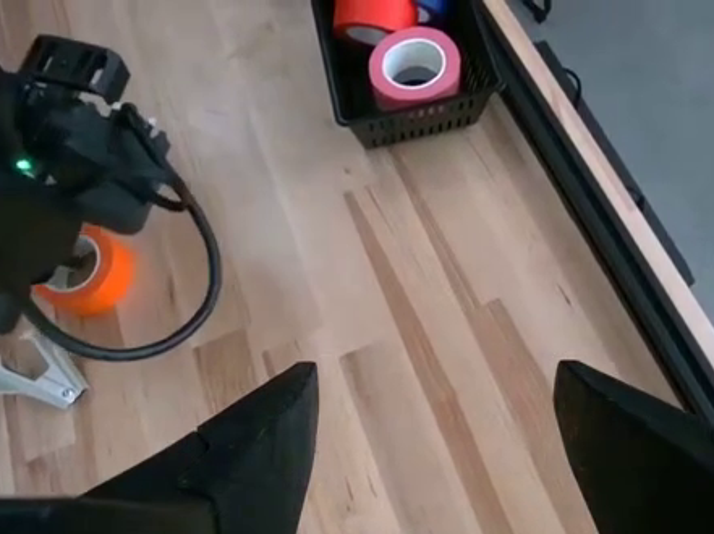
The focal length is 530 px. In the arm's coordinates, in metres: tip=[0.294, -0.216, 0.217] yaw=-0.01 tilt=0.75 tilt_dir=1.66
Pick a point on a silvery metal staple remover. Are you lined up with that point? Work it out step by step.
Silvery metal staple remover: at (38, 381)
Going straight down, the gripper lands at: (444, 463)
Offset right in the image ≈ -0.261 m
Offset up in the image ≈ 0.048 m
Image right, in the arm's axes = (cos(yaw), sin(yaw)) = (cos(-0.01), sin(-0.01)) = (1.000, -0.010)
Image up, in the arm's axes = (-sin(yaw), cos(yaw)) = (0.010, 1.000)
Move = offset right × image right + offset up × image up = -0.261 × (1.000, -0.010) + 0.048 × (0.010, 1.000) = (-0.261, 0.051) m
New position = tip + move = (0.294, -0.216) + (-0.261, 0.051) = (0.033, -0.165) m
Length of the move = √((-0.261)² + 0.051²) = 0.266 m
Lined up (within 0.02 m)? 0.266 ≥ 0.02, so no
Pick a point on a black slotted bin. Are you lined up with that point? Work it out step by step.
Black slotted bin: at (426, 123)
Going straight down, the gripper lands at: (444, 463)
Offset right in the image ≈ -0.006 m
Offset up in the image ≈ 0.225 m
Image right, in the arm's axes = (cos(yaw), sin(yaw)) = (cos(-0.01), sin(-0.01)) = (1.000, -0.010)
Image up, in the arm's axes = (-sin(yaw), cos(yaw)) = (0.010, 1.000)
Move = offset right × image right + offset up × image up = -0.006 × (1.000, -0.010) + 0.225 × (0.010, 1.000) = (-0.004, 0.225) m
New position = tip + move = (0.294, -0.216) + (-0.004, 0.225) = (0.290, 0.009) m
Length of the move = √((-0.004)² + 0.225²) = 0.225 m
Lined up (within 0.02 m)? 0.225 ≥ 0.02, so no
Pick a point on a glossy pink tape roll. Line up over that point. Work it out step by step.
Glossy pink tape roll: at (410, 60)
Going straight down, the gripper lands at: (444, 463)
Offset right in the image ≈ -0.016 m
Offset up in the image ≈ 0.266 m
Image right, in the arm's axes = (cos(yaw), sin(yaw)) = (cos(-0.01), sin(-0.01)) = (1.000, -0.010)
Image up, in the arm's axes = (-sin(yaw), cos(yaw)) = (0.010, 1.000)
Move = offset right × image right + offset up × image up = -0.016 × (1.000, -0.010) + 0.266 × (0.010, 1.000) = (-0.013, 0.266) m
New position = tip + move = (0.294, -0.216) + (-0.013, 0.266) = (0.281, 0.050) m
Length of the move = √((-0.013)² + 0.266²) = 0.266 m
Lined up before moving (within 0.02 m)? 0.266 ≥ 0.02, so no
